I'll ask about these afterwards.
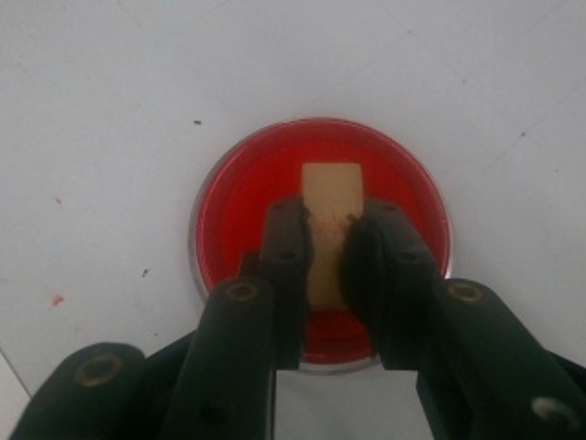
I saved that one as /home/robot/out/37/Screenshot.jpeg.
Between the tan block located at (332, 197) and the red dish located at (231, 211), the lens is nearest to the tan block.
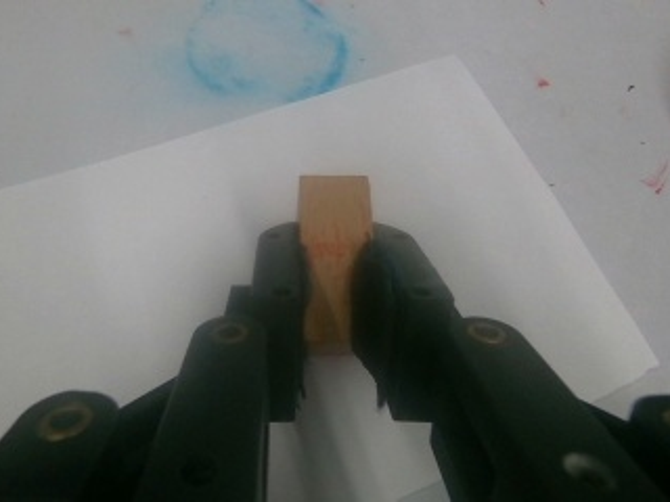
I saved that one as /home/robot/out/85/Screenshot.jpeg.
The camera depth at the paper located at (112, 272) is 10.7cm.
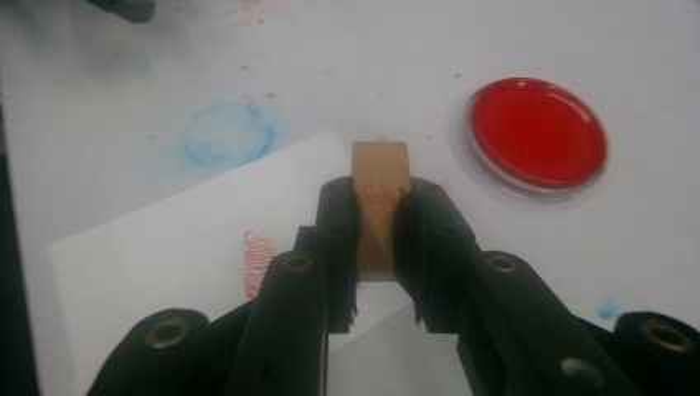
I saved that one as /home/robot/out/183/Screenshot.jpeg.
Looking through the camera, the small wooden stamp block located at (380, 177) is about 10.9cm away.
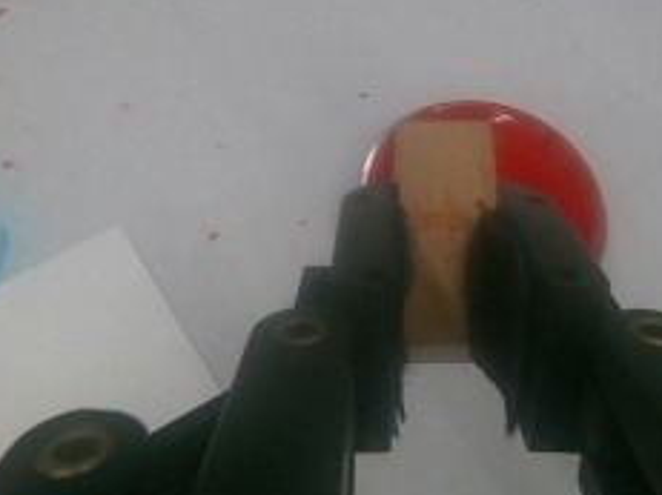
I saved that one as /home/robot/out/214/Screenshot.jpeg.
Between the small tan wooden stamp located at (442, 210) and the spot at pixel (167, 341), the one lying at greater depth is the spot at pixel (167, 341).
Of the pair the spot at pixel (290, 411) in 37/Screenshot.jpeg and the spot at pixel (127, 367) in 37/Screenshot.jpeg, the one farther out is the spot at pixel (290, 411) in 37/Screenshot.jpeg.
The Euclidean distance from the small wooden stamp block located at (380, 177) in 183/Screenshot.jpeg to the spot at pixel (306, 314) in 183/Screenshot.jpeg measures 5.7cm.
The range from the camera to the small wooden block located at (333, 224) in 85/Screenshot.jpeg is 9.7cm.
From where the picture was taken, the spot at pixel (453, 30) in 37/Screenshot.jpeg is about 16.0cm away.
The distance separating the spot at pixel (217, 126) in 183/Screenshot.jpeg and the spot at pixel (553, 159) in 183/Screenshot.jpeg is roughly 18.5cm.
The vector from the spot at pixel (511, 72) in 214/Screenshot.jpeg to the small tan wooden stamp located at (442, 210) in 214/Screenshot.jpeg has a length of 15.2cm.
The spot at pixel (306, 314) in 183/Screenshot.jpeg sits 6.1cm from the camera.
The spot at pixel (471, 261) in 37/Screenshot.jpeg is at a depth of 13.1cm.
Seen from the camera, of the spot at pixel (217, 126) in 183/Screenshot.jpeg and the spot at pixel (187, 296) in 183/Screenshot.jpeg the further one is the spot at pixel (217, 126) in 183/Screenshot.jpeg.
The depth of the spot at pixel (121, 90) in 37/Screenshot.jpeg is 14.9cm.
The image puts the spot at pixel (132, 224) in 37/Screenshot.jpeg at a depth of 13.4cm.
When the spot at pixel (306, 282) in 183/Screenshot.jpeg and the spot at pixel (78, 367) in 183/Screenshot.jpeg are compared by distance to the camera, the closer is the spot at pixel (306, 282) in 183/Screenshot.jpeg.
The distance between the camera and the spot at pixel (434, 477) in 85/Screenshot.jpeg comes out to 10.2cm.
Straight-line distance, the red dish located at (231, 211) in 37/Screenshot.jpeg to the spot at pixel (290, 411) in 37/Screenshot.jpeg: 6.2cm.
